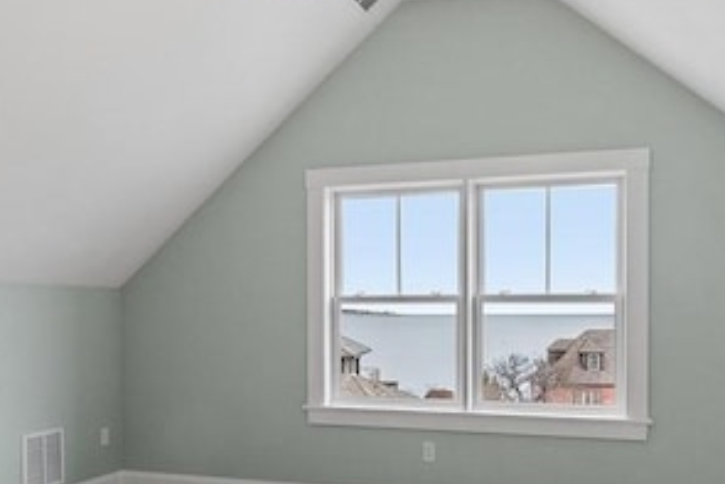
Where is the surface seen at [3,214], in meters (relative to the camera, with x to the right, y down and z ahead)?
(-1.85, -0.13, 4.33)

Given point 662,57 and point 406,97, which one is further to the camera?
point 406,97

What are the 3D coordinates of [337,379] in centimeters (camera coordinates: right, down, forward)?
(-15, 89, 520)

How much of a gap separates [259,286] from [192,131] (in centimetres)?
110

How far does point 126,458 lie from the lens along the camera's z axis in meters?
5.64

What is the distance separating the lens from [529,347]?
478 centimetres

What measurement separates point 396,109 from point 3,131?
7.33ft

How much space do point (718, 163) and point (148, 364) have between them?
3827mm

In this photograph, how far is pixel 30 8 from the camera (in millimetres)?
3445

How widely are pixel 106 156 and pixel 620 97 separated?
2848 millimetres

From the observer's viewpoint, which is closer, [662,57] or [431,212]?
[662,57]

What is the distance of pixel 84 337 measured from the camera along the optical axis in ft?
17.7

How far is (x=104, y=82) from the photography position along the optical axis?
407 centimetres

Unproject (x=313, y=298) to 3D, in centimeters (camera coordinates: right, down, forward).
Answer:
(-30, 36, 518)

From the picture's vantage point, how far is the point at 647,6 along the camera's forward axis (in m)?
3.76

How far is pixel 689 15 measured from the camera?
3495 mm

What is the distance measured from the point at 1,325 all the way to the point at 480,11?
132 inches

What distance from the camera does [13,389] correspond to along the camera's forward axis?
4.84 meters

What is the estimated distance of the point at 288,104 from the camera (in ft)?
17.2

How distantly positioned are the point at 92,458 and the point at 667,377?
366 centimetres
